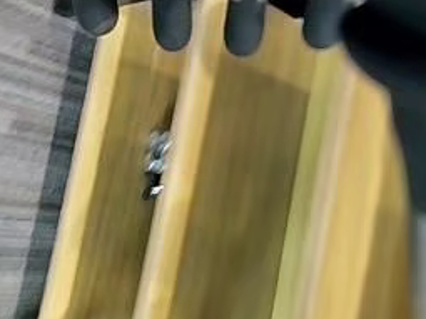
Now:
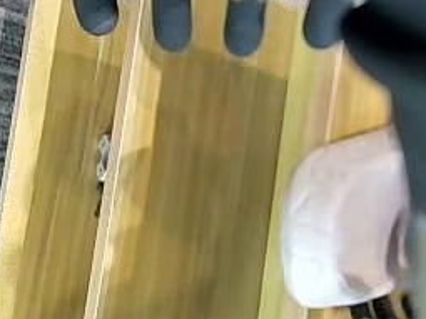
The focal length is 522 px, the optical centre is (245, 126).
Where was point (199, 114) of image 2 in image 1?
[240, 116]
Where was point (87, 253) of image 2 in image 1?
[137, 227]
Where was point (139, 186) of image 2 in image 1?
[194, 168]
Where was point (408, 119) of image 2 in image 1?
on the gripper
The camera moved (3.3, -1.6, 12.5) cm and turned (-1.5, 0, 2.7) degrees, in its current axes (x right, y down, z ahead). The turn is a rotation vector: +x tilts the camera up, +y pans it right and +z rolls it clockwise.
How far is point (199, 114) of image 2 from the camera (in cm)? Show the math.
Same point in image 1: (240, 116)
Lens distortion: small
With the camera's turn undone = (240, 116) rotated by (1.5, 0, -2.7) degrees = (239, 103)
Disparity in x = 239 - 199 = 40 px
Pixels from centre = 239 - 245 = -6 px
Depth = (focal length * move right - pixels from centre * move ahead) / disparity = (522 * 3.3 - (-6) * 12.5) / 40 = (1722.6 - (-75)) / 40 = 1797.6 / 40 = 44.9 cm
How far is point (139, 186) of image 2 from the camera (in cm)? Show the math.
Same point in image 1: (194, 168)
Lens distortion: small
With the camera's turn undone = (194, 168) rotated by (1.5, 0, -2.7) degrees = (196, 157)
Disparity in x = 196 - 139 = 57 px
Pixels from centre = 196 - 245 = -49 px
Depth = (focal length * move right - pixels from centre * move ahead) / disparity = (522 * 3.3 - (-49) * 12.5) / 57 = (1722.6 - (-612.5)) / 57 = 2335.1 / 57 = 41.0 cm
